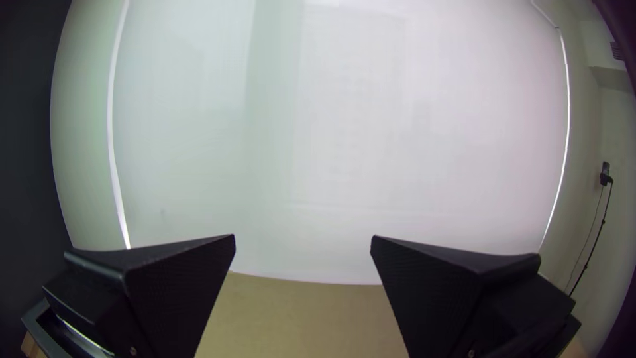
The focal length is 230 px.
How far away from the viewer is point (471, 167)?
0.550 m

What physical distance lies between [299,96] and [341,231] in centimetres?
36.7

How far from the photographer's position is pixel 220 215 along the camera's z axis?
60.3 centimetres

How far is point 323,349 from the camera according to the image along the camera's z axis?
1.322ft

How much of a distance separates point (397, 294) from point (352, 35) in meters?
0.577

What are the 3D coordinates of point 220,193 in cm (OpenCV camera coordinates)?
(-22.3, 3.3, 58.8)

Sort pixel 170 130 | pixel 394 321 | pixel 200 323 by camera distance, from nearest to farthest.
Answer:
pixel 200 323 → pixel 394 321 → pixel 170 130

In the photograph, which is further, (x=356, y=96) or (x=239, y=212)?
(x=239, y=212)

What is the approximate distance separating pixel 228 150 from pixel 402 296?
548 mm

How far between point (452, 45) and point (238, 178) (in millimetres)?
708

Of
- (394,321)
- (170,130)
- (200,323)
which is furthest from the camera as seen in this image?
(170,130)

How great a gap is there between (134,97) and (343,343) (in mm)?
881

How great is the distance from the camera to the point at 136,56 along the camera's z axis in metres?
0.490

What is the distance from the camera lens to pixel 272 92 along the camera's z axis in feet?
1.709

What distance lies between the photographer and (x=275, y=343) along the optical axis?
0.410m

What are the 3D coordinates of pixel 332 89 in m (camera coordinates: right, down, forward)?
(0.069, -0.222, 0.515)

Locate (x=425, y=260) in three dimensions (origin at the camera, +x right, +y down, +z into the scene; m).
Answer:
(0.039, 0.025, 0.063)

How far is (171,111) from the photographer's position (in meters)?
0.535

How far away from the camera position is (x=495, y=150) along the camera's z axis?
532 mm

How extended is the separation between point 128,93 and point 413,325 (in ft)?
2.671

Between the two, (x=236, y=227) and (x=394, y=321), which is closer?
(x=394, y=321)

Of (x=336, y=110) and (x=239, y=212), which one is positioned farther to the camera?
(x=239, y=212)

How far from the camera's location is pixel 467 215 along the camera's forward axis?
0.588m
